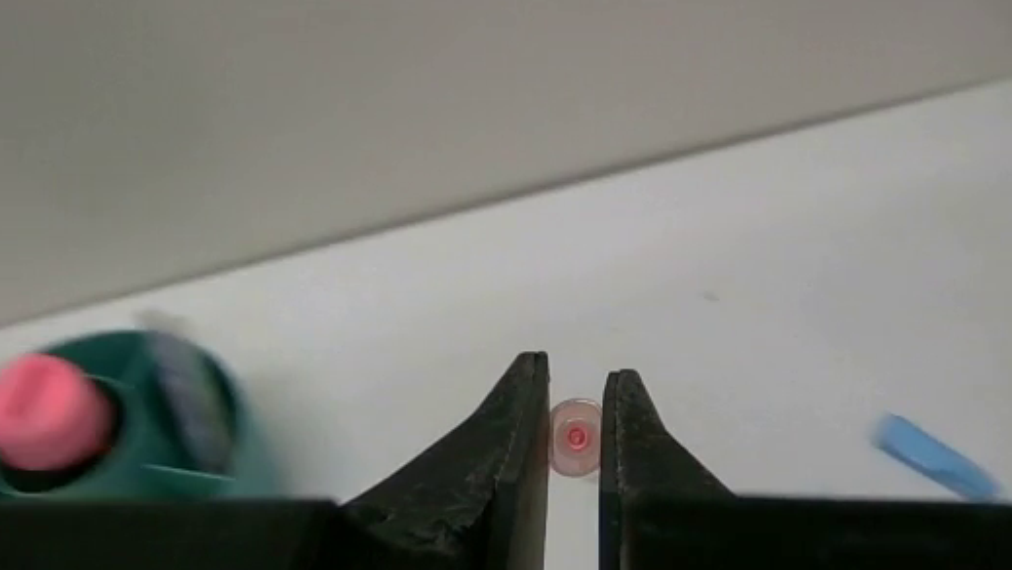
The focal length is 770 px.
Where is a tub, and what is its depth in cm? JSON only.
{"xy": [172, 410], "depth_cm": 40.9}
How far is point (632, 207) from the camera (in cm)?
63.7
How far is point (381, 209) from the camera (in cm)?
57.6
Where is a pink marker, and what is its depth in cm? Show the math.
Location: (36, 414)
Edges: (50, 356), (50, 473)
Apparent span = 473 - 356 = 117 px
Physical span ≈ 5.1 cm
Distance from the camera = focal length · physical span / apparent span = 770 · 5.1 / 117 = 33.6 cm
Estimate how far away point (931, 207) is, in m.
0.680
